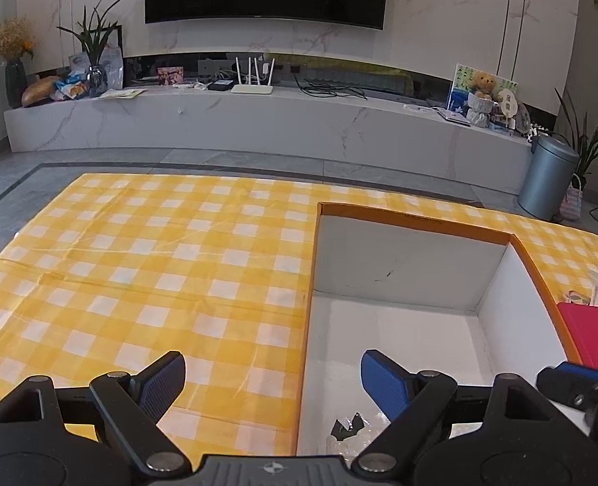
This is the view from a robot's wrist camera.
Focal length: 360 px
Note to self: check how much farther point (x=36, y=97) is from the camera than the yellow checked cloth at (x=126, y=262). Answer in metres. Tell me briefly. Along the optical axis, point (x=36, y=97) is offset behind the yellow checked cloth at (x=126, y=262) by 1.25m.
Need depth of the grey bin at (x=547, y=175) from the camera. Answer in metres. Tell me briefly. Along the camera's viewing axis, the grey bin at (x=547, y=175) is 1.50m out.
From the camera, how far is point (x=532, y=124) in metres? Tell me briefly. The camera is separated from point (x=532, y=124) by 1.71m.
